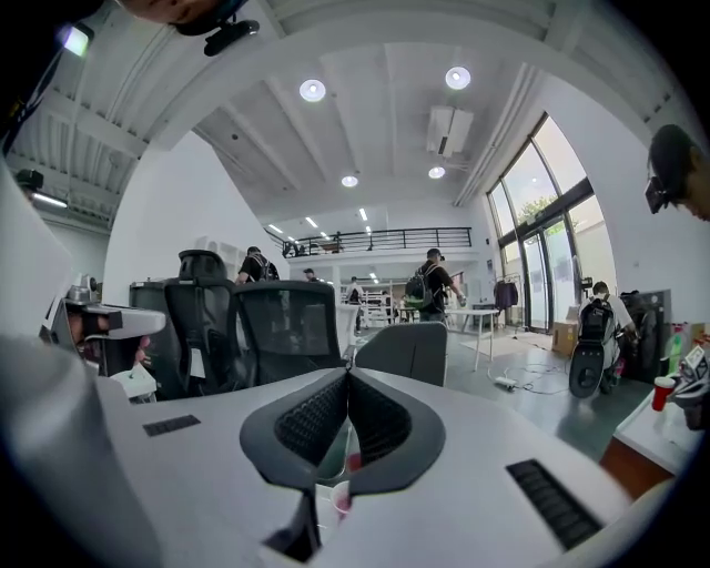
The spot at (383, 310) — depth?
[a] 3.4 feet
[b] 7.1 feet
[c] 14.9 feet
c
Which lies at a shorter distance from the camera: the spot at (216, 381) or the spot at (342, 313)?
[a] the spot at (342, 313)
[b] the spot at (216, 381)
b
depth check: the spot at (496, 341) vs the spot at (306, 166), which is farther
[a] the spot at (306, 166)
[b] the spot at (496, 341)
a
